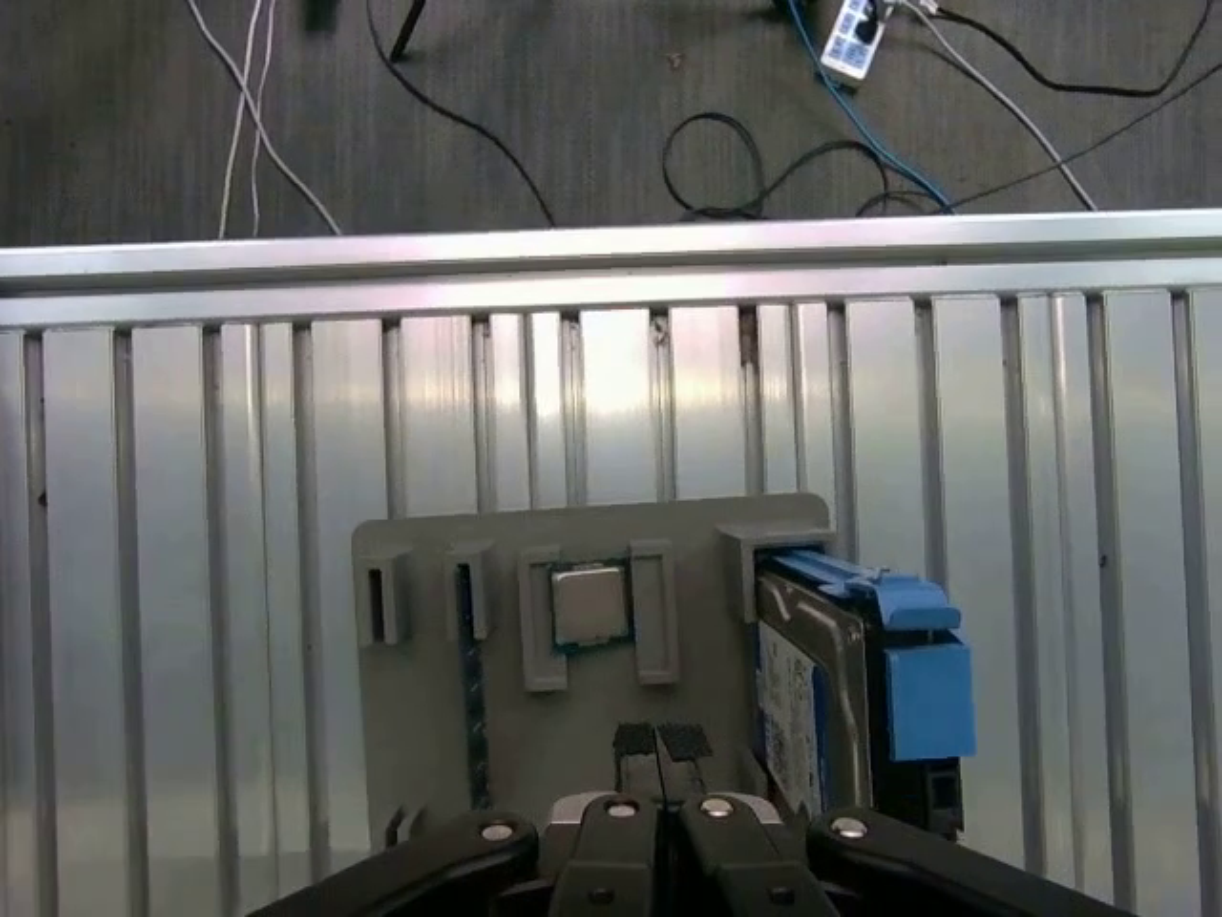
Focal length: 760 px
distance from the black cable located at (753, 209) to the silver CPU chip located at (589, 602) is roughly 1021 millimetres
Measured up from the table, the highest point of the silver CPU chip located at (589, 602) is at 21 millimetres.
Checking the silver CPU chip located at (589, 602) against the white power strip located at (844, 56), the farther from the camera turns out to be the white power strip.
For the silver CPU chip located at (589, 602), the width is 31 millimetres.
